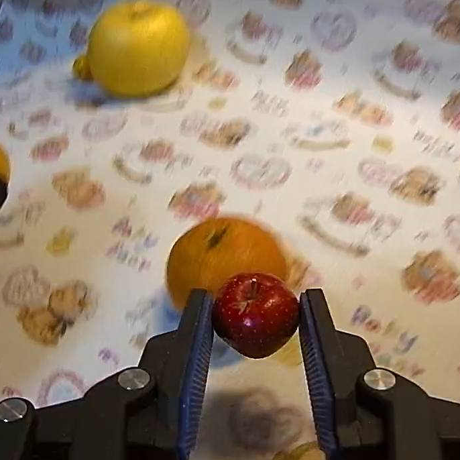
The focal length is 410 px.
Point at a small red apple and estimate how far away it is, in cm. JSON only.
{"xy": [257, 312], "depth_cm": 11.1}
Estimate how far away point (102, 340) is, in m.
0.162
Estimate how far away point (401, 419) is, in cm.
6.6
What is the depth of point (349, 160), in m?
0.262
